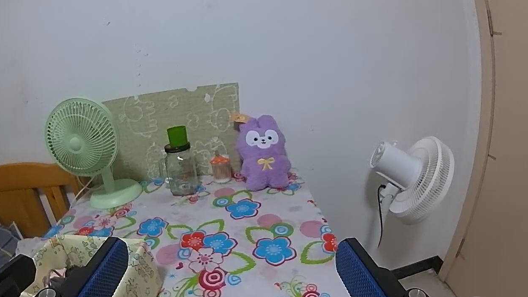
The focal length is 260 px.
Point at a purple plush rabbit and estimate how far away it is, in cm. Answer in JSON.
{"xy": [265, 158], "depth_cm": 69.0}
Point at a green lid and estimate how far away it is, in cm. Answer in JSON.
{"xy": [178, 139], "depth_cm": 67.0}
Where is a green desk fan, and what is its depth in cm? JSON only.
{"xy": [82, 134], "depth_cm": 56.0}
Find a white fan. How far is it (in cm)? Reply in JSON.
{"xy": [419, 175], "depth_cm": 62.2}
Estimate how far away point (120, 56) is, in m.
0.705
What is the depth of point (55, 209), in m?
0.863
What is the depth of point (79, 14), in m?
0.639
